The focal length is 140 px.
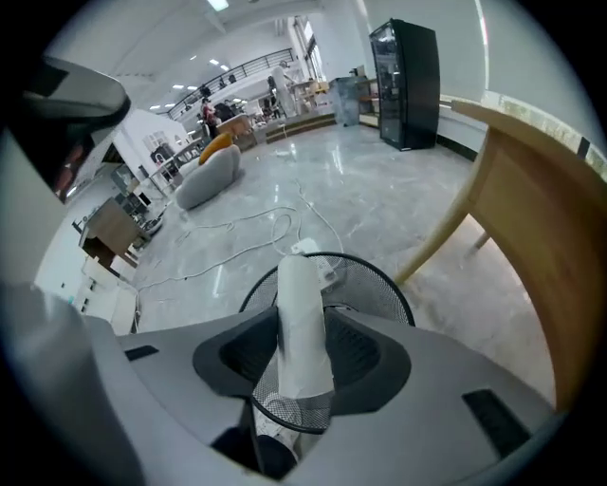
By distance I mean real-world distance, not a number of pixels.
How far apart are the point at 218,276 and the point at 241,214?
44.3cm

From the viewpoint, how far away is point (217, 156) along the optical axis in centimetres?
107.2

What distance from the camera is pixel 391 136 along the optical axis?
0.979m

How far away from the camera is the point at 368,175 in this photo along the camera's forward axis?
80.1cm

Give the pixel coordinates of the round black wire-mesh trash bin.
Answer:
(381, 282)

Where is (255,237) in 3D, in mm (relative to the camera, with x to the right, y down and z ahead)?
(-242, -8, 695)

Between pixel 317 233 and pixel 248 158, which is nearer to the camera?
pixel 317 233

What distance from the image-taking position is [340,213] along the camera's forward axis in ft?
2.118

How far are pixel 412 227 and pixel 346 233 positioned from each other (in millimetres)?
269

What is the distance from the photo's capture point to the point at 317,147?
1.419 m

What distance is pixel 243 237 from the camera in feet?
2.377

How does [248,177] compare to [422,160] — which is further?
[248,177]

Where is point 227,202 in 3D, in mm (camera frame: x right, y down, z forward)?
(-644, -308, 1097)

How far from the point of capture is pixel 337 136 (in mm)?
1589

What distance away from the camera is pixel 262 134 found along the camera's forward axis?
2.701 meters

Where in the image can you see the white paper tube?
(302,313)

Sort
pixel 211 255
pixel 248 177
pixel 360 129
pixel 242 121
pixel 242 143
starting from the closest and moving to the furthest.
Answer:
pixel 211 255
pixel 248 177
pixel 360 129
pixel 242 121
pixel 242 143

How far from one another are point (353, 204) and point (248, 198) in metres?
0.761

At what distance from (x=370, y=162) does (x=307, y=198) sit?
0.569 metres
